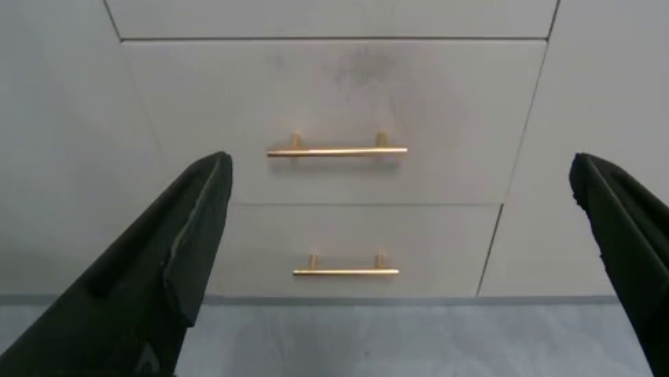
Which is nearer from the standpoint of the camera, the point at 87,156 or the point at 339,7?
the point at 339,7

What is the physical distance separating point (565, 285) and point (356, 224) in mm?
342

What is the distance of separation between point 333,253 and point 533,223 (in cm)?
26.4

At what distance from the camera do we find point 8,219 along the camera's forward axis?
2.031 feet

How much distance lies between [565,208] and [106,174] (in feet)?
1.807

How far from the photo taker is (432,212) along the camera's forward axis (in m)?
0.546

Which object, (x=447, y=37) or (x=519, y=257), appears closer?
(x=447, y=37)

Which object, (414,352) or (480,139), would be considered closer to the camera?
(480,139)

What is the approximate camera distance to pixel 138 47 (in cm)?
42.2

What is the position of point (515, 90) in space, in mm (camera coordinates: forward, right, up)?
(421, 176, 95)

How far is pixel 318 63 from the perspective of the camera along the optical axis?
0.415 metres

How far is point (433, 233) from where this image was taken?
57.4 cm

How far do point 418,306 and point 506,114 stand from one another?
1.400 feet

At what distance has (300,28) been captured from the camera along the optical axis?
394 millimetres

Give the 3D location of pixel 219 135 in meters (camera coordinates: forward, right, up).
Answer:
(0.485, -0.120, 0.056)

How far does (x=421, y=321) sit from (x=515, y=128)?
0.412 m

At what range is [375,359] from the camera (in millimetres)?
716

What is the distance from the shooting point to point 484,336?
28.43 inches

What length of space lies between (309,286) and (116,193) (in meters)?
0.288

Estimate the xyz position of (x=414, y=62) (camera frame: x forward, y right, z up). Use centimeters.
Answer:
(40.7, 7.4, 11.6)

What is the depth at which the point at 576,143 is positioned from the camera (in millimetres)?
465
